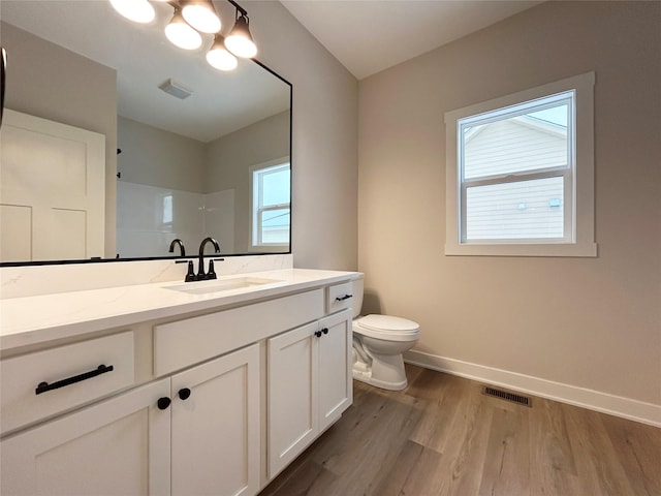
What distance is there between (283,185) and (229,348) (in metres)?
1.19

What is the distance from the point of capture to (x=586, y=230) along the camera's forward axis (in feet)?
5.54

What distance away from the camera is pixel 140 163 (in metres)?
1.19

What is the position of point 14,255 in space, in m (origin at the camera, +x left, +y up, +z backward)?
(1.02, -0.03, -0.87)

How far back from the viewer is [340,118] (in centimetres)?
238

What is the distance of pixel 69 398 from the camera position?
23.2 inches

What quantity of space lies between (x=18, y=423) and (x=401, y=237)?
2276 millimetres

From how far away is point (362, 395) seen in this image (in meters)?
1.85

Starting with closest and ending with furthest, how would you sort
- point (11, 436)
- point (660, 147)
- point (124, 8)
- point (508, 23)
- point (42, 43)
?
point (11, 436) → point (42, 43) → point (124, 8) → point (660, 147) → point (508, 23)

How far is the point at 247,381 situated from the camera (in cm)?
96

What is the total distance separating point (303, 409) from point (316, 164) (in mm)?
1647

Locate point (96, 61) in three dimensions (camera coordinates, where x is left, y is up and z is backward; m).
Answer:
(0.91, 0.73, -1.05)

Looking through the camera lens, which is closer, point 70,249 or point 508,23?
point 70,249

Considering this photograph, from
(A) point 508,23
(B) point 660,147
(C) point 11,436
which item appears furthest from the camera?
(A) point 508,23

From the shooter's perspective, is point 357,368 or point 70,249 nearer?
point 70,249

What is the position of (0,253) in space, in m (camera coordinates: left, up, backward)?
(1.04, -0.02, -0.85)

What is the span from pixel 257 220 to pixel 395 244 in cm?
128

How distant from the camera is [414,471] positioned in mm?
1222

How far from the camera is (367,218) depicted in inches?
102

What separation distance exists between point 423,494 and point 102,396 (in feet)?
4.06

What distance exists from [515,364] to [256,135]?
2358 mm

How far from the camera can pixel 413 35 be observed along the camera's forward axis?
6.80 ft

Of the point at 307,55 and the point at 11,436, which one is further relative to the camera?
the point at 307,55
